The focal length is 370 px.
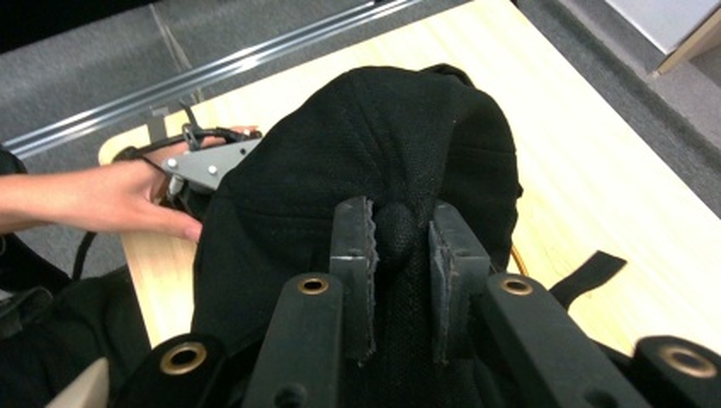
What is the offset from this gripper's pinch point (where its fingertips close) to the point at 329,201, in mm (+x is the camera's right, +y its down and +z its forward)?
(-19, -7, 10)

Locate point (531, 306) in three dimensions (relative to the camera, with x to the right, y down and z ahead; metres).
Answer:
(0.030, 0.018, 0.065)

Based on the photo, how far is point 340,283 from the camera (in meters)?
0.07

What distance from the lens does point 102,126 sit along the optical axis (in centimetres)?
120.1

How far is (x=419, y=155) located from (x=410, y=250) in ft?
0.10

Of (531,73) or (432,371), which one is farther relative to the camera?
(531,73)

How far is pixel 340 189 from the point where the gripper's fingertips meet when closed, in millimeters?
20

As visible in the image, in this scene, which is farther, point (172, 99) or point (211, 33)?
point (211, 33)

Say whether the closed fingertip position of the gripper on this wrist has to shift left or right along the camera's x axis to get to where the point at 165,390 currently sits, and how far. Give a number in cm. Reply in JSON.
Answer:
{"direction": "left", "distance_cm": 3.7}

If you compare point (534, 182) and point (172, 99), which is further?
point (172, 99)

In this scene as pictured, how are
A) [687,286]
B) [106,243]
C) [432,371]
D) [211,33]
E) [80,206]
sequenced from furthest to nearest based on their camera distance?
[211,33] > [106,243] > [687,286] > [80,206] > [432,371]

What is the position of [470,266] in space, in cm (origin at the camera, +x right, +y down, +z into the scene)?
(2.3, 1.3, 7.7)

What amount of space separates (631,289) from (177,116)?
552 mm

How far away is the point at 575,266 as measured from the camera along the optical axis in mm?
388

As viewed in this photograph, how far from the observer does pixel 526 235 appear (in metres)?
0.40

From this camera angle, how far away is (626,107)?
4.079 ft

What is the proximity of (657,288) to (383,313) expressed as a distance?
1.386 feet

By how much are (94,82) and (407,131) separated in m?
1.54

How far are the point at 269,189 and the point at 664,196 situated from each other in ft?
1.57

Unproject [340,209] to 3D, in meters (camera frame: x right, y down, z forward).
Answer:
(-0.005, 0.002, 0.105)

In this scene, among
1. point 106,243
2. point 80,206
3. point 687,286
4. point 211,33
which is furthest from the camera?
point 211,33

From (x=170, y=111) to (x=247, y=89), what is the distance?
100 mm

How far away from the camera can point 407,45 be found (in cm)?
51.2

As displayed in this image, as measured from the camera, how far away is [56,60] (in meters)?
1.30

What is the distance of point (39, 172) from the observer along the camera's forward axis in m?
1.14

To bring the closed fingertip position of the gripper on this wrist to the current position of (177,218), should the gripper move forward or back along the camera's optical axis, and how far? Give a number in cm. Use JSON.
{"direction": "forward", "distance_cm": 20.0}

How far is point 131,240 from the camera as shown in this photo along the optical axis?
39.7cm
